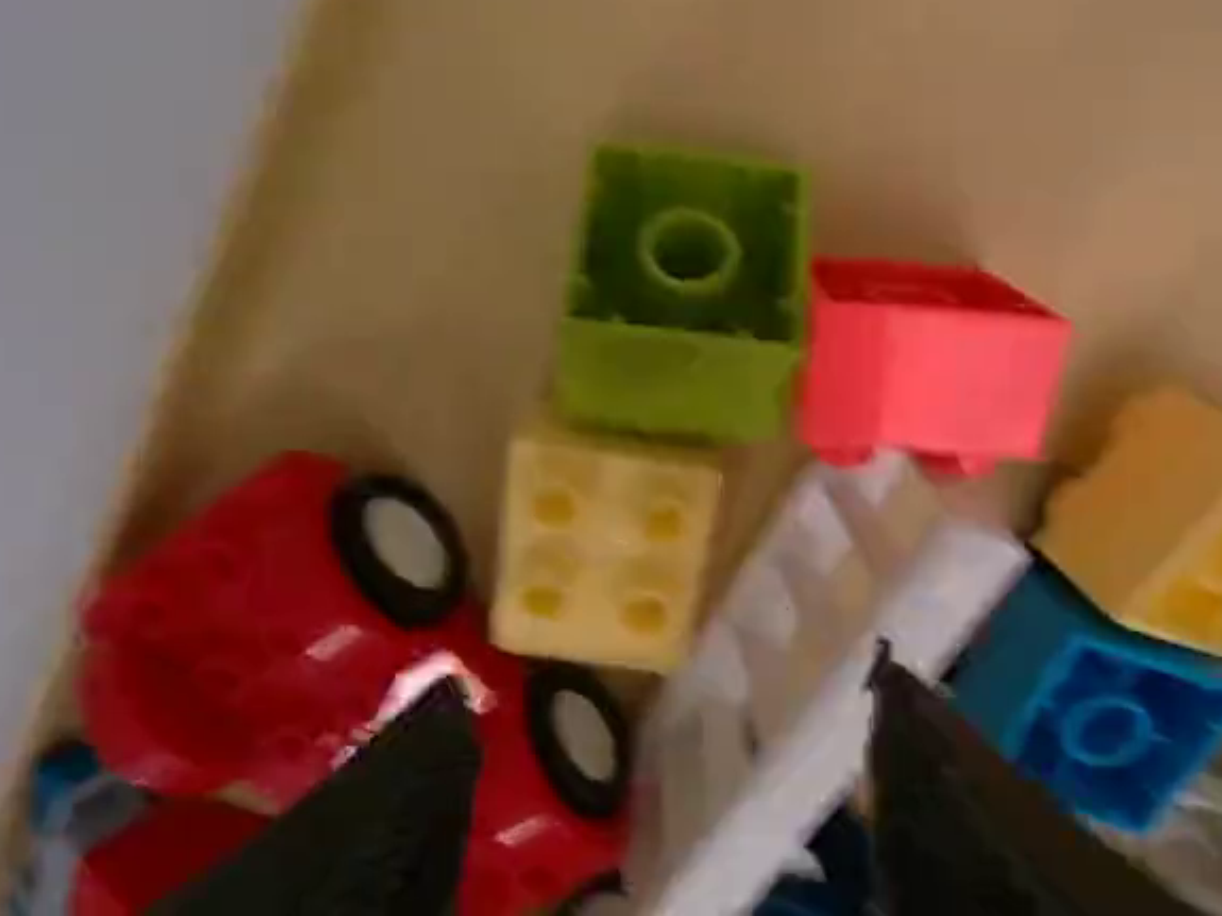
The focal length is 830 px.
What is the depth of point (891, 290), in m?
0.114
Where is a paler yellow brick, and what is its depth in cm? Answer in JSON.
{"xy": [608, 545], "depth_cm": 13.0}
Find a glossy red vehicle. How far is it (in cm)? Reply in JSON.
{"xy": [438, 662], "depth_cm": 13.4}
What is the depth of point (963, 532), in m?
0.105
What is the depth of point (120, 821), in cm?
16.3
